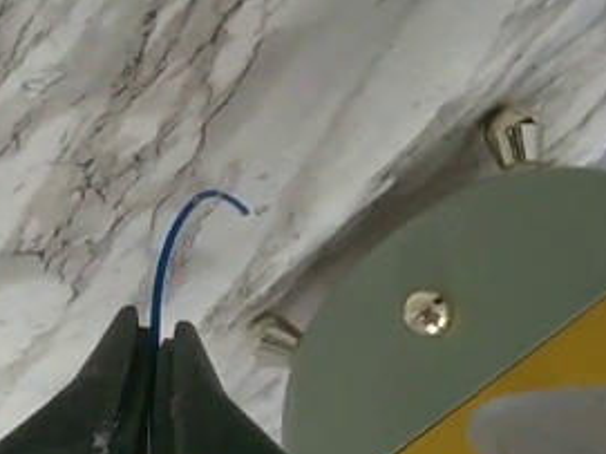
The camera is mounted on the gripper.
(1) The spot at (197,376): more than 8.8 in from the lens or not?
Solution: nope
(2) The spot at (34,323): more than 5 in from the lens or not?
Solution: yep
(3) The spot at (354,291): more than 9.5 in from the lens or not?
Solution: yep
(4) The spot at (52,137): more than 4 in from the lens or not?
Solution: yep
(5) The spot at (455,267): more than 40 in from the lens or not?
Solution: nope
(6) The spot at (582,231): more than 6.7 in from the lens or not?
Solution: yep
